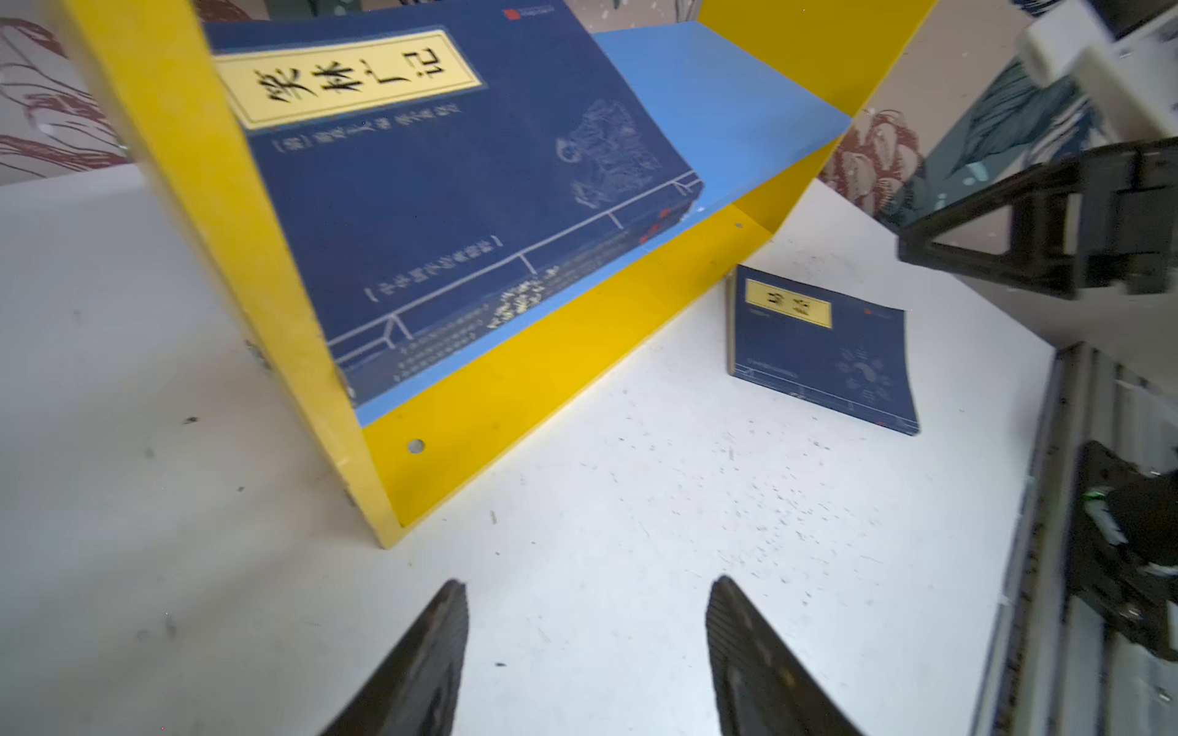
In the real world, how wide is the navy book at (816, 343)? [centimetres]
19.3 cm.

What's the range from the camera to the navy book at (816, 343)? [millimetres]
414 mm.

